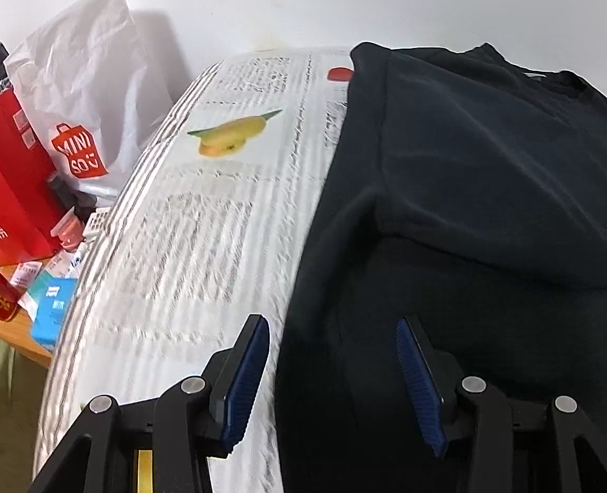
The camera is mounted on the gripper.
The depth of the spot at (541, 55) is 32.6 cm.
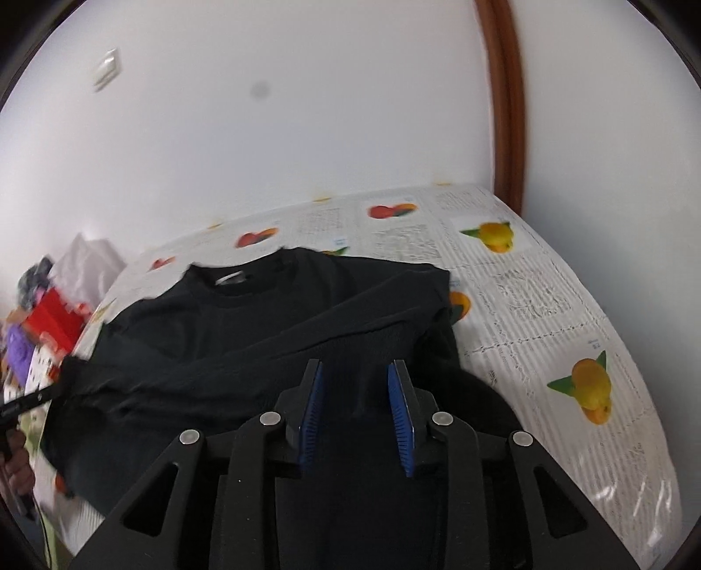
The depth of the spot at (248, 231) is 47.2 cm.
